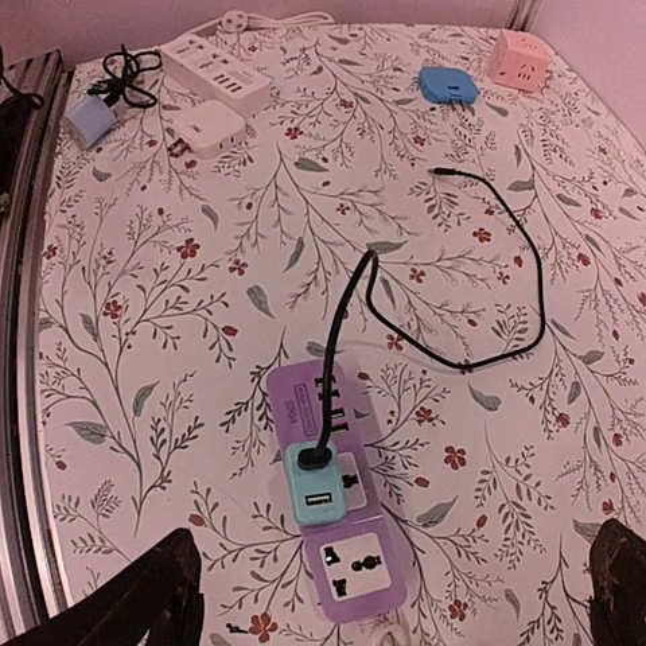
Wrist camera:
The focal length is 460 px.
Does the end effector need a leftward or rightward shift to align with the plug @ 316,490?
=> Horizontally, the plug @ 316,490 is offset from the gripper to the left.
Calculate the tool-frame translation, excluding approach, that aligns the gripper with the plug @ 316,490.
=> To line the gripper up with the plug @ 316,490 in its own frame, it should move 35 millimetres left and 72 millimetres down.
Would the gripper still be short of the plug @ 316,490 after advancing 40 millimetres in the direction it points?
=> yes
